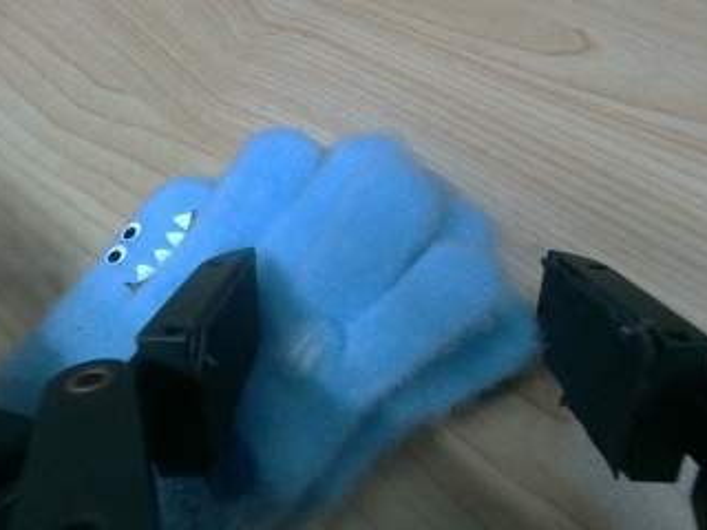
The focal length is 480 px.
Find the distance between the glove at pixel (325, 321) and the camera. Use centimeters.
8.0 cm

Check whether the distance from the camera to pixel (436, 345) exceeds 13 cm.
no

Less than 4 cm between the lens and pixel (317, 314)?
no

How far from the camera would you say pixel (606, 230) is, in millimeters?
115 mm

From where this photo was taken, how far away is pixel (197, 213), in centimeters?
9.9 cm

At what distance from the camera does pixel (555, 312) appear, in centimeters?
8.5 cm

